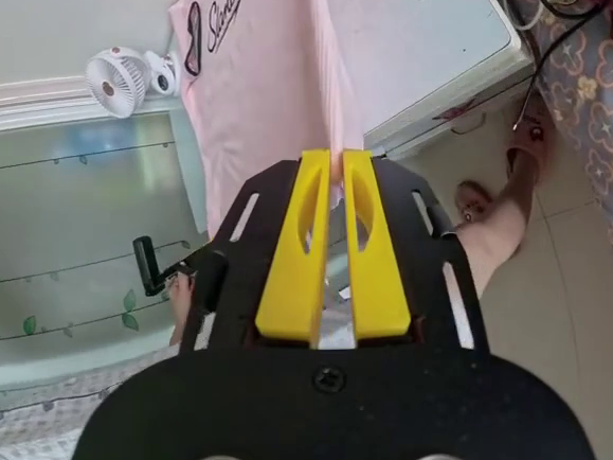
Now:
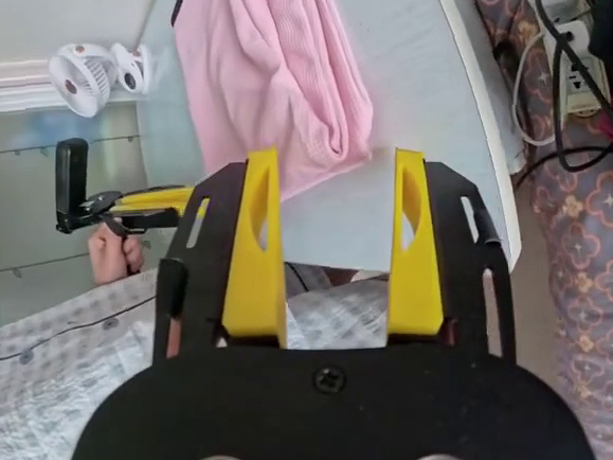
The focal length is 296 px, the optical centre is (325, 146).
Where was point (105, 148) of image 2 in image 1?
[142, 156]
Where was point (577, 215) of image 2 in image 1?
[594, 94]
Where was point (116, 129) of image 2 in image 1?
[152, 137]
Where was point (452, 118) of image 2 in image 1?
out of view
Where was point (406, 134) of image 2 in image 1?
out of view
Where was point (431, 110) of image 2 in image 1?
out of view
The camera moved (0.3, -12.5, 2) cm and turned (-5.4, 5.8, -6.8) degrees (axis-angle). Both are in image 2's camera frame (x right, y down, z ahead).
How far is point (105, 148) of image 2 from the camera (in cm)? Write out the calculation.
Match in image 1: (142, 156)
Lens distortion: too large to triangulate
Depth: about 72.9 cm
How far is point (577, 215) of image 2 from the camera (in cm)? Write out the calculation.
Match in image 1: (594, 94)
Lens distortion: too large to triangulate
Depth: about 25.5 cm
